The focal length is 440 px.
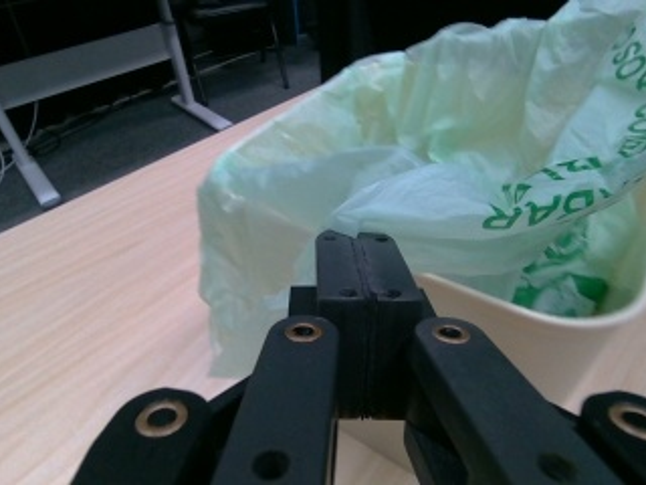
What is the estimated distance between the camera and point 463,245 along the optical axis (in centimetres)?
12.9

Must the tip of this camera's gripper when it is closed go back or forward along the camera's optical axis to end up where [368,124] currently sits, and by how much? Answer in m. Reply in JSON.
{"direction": "forward", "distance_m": 0.134}

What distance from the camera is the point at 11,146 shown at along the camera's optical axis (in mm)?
1688

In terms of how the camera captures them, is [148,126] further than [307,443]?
Yes

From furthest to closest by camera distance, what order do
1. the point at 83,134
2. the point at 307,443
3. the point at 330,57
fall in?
1. the point at 83,134
2. the point at 330,57
3. the point at 307,443

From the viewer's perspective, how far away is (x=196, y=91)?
219.7 centimetres

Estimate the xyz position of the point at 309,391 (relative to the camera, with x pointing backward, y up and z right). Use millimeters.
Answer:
(-60, -21, -2)

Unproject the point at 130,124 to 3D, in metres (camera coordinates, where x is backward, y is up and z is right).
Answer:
(-2.047, 0.558, -0.911)

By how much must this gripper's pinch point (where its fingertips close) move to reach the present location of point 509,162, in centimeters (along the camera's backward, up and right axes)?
(-10.4, 4.7, 8.5)

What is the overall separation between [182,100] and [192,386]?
2059 mm

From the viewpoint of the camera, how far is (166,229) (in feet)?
1.270

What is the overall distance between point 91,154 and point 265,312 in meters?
1.946

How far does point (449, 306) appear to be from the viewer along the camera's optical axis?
0.143 metres

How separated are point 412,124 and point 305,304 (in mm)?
177

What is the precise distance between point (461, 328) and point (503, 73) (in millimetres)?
181

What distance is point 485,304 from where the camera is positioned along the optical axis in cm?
12.8

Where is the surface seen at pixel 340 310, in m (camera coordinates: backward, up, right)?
(-0.083, -0.013, 0.003)

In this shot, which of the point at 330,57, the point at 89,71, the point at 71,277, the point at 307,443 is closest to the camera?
the point at 307,443

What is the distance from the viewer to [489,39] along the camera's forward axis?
21.6cm

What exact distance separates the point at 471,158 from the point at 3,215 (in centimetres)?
179.6

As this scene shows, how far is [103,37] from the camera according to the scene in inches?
69.45

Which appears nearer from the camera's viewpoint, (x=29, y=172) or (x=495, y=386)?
(x=495, y=386)

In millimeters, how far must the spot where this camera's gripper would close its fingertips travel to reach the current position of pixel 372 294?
29

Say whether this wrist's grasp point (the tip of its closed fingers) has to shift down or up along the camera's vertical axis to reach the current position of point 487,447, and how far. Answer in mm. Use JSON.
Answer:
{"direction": "down", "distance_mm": 17}

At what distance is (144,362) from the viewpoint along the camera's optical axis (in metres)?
0.281

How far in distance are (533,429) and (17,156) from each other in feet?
6.929
